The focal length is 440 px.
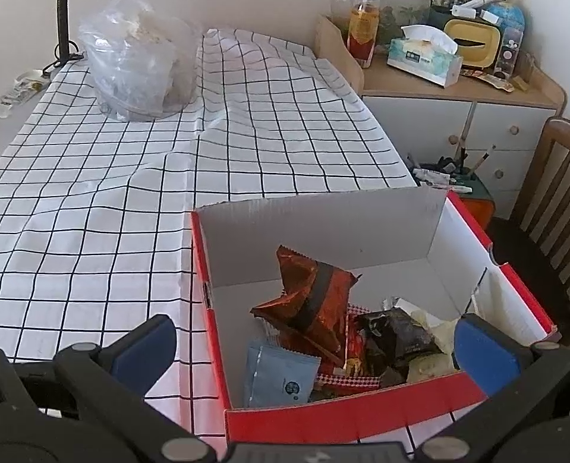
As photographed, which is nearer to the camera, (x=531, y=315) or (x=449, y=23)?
(x=531, y=315)

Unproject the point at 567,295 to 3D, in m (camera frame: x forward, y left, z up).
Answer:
(0.947, -0.705, -0.169)

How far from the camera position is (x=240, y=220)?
17.33 inches

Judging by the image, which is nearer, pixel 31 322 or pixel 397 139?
pixel 31 322

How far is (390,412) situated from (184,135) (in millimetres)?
573

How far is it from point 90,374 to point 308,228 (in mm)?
392

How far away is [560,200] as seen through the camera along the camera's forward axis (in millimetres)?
1004

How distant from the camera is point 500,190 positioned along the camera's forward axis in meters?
1.133

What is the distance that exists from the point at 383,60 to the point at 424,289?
2.379 ft

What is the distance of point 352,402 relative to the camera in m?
0.285

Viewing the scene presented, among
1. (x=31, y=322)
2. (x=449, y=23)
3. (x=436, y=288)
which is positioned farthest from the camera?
(x=449, y=23)

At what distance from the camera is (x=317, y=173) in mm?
675

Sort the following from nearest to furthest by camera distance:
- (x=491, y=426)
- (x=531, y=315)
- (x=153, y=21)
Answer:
(x=491, y=426)
(x=531, y=315)
(x=153, y=21)

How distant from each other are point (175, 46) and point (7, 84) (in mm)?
653

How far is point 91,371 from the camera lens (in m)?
0.084

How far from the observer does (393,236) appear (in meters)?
0.504

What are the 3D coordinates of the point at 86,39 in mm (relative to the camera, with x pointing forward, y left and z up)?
(683, 359, 334)

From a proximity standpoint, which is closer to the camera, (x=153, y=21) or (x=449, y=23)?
(x=153, y=21)

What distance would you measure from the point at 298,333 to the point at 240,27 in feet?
3.136

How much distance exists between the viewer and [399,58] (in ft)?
3.233

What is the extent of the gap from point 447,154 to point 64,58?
0.946 metres

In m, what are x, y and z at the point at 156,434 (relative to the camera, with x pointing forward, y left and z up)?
(0.066, 0.021, -0.033)

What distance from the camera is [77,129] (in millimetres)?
734
